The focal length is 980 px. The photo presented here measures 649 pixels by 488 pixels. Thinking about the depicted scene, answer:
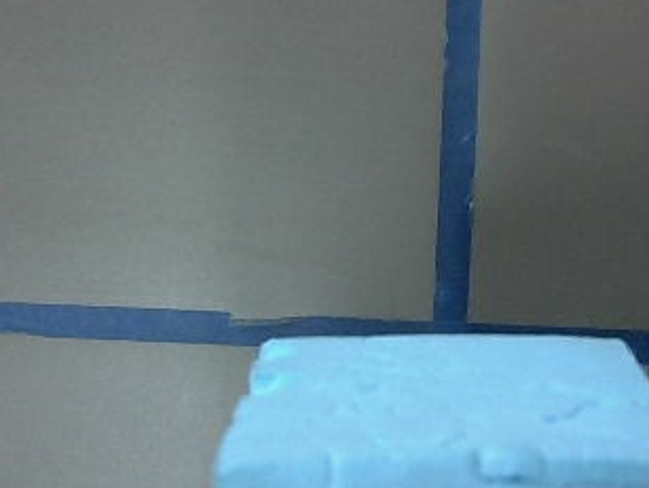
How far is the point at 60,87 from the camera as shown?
28.6 cm

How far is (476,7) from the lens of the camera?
0.267 metres

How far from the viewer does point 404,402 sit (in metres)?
0.138

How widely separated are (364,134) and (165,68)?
0.060 m

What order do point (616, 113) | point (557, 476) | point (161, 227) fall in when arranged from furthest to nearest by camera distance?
1. point (161, 227)
2. point (616, 113)
3. point (557, 476)

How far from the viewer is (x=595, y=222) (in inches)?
10.65

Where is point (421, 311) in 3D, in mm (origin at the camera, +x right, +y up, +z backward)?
(28, -19, -280)

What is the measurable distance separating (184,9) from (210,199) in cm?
5.4

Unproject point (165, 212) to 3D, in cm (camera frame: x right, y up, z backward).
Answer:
(-4.6, 0.9, -28.6)

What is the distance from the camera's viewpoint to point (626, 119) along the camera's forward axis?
0.266m

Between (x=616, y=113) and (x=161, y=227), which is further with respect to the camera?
(x=161, y=227)

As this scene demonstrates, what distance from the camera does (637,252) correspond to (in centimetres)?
27.0

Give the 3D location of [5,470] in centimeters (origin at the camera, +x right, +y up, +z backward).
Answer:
(-9.6, -6.8, -30.2)

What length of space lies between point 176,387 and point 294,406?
6.32 inches

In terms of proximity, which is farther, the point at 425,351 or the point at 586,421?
the point at 425,351

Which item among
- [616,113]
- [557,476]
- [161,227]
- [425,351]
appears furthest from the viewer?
[161,227]

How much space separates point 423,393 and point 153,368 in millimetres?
165

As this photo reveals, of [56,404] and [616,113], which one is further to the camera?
[56,404]

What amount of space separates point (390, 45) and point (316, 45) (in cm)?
2.1

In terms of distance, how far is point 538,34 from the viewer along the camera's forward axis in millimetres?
266

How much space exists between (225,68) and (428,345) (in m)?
0.144

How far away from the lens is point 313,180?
11.00 inches

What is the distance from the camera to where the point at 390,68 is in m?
0.273
